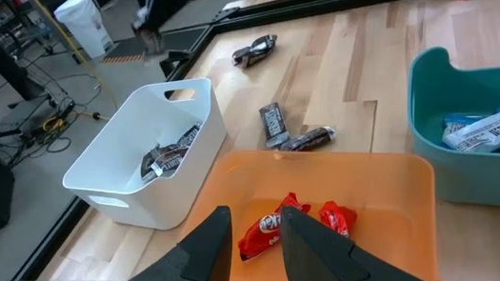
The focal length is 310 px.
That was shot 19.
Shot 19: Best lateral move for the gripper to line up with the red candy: right.
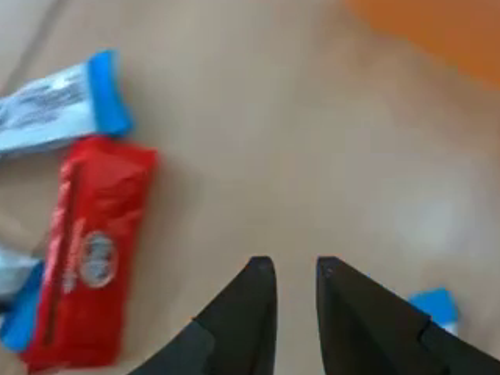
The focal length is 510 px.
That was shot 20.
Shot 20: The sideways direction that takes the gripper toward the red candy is left.
